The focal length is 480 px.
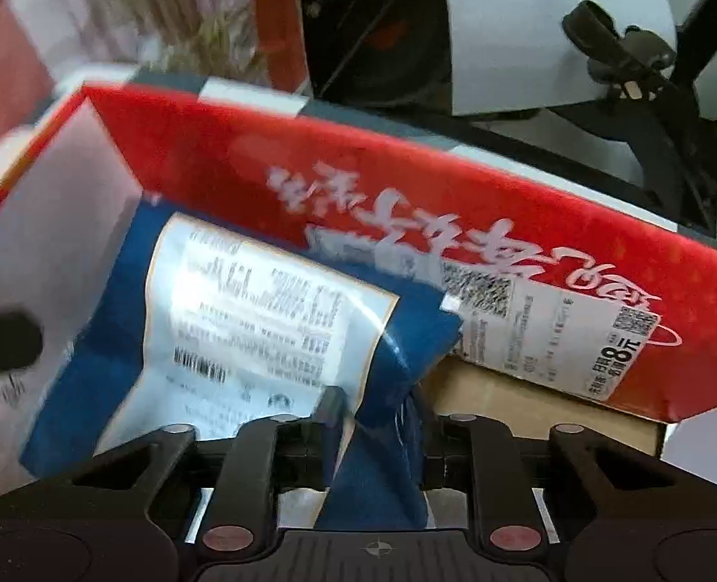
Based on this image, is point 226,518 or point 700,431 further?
point 700,431

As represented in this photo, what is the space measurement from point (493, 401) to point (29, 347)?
189 millimetres

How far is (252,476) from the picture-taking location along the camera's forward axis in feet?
0.240

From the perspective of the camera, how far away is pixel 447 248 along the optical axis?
15.5cm

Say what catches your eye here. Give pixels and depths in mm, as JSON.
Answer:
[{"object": "brown carton", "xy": [527, 412], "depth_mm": 213}, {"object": "box", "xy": [527, 216], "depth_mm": 129}]

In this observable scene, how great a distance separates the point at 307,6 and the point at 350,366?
79.9 centimetres

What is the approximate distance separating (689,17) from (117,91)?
0.703 meters

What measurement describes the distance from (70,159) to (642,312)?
8.71 inches

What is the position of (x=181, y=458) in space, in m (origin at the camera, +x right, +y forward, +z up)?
(-0.031, 0.078, -0.029)

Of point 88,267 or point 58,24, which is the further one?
point 58,24

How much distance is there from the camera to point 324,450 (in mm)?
93

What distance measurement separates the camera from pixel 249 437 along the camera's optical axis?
8.7 cm

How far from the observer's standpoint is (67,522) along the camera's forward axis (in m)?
0.054

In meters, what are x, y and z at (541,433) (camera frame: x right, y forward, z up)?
(0.083, 0.208, -0.066)

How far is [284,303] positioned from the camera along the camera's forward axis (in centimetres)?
15.2

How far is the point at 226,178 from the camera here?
0.176 metres

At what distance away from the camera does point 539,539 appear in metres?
0.056

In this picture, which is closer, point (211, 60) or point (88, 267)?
point (88, 267)
